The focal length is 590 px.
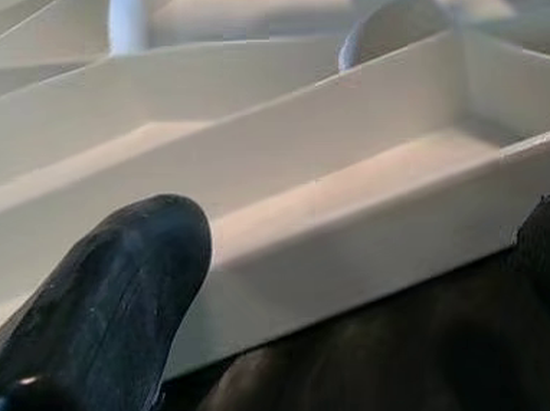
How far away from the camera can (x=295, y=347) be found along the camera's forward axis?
0.144m

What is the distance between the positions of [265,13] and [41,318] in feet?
0.686

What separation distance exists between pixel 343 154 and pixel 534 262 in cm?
7.5

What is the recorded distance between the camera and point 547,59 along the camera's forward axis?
130 millimetres

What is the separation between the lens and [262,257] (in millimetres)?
133

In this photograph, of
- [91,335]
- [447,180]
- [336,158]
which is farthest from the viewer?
[336,158]

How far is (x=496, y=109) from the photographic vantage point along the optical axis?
15.5cm

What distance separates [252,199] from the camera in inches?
6.61

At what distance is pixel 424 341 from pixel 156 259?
74 millimetres

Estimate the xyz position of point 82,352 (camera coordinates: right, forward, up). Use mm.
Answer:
(-20, 63, -15)

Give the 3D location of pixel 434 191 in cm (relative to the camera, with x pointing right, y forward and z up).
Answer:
(3.4, 12.5, 0.3)

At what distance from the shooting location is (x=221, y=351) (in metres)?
0.148

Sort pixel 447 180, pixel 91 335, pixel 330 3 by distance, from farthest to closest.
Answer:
pixel 330 3
pixel 447 180
pixel 91 335

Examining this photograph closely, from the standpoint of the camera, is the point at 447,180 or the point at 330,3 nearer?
the point at 447,180

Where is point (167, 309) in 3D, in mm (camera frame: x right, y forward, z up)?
(-15, 87, -15)

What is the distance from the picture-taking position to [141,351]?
77 millimetres

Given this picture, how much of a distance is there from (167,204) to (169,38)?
0.183 m

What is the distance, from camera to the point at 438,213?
129 millimetres

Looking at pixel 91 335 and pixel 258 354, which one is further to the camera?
pixel 258 354

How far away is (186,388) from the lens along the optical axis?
15.0cm

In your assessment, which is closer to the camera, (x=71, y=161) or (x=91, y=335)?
(x=91, y=335)

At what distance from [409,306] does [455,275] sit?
0.013 meters

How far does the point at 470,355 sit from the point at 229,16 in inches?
7.36
